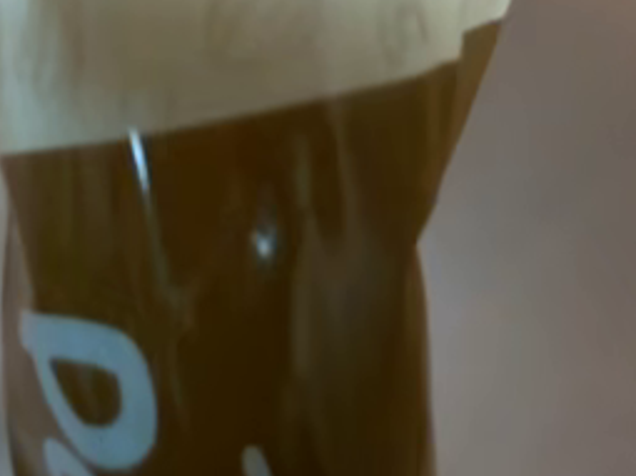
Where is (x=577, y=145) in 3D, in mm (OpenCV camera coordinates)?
(109, -40, 351)

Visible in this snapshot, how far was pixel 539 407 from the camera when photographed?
328 millimetres

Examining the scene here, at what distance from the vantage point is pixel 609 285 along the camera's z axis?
34.3 centimetres

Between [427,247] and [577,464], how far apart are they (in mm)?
100

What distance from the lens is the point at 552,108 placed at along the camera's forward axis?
352mm

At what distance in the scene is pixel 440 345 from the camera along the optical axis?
1.064 ft

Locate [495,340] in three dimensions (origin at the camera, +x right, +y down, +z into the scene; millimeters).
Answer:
(68, 39, 329)

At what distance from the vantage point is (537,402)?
328 mm

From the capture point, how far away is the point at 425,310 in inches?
12.82

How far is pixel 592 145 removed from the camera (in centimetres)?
35.2

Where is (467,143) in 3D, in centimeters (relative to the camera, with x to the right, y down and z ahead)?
(6.1, -4.0, 34.1)

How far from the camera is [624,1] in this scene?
36.8 centimetres

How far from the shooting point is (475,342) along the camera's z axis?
0.33 m
